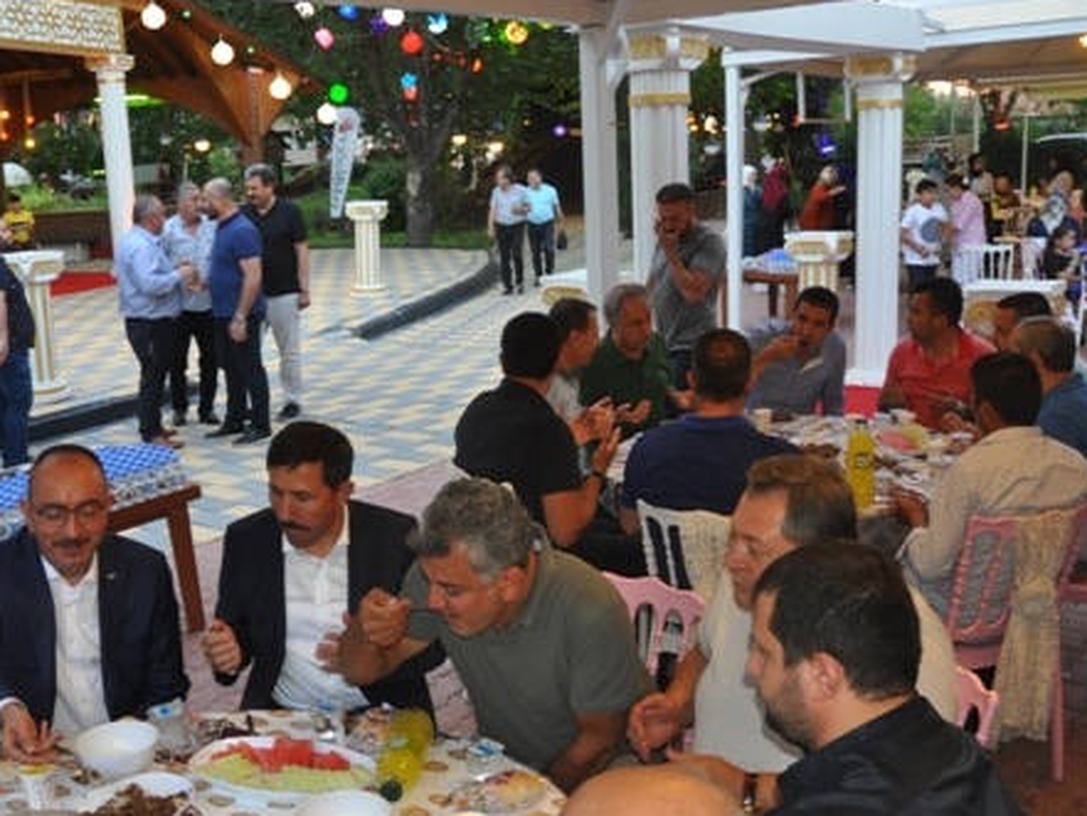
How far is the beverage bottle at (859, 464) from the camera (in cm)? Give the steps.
Edge pixels: (859, 417), (859, 510)
Real size ~ 26.6 cm
Size in pixels = 510 - 417 = 93 px
Focal length ~ 1180 px
Depth = focal length * real size / size in pixels = 1180 * 26.6 / 93 = 337.5 cm
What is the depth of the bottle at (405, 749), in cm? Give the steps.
Edge pixels: (418, 709), (387, 799)
Real size ~ 17.7 cm
Size in pixels = sqrt((418 - 387)**2 + (799 - 709)**2) = 95 px
Depth = focal length * real size / size in pixels = 1180 * 17.7 / 95 = 219.9 cm
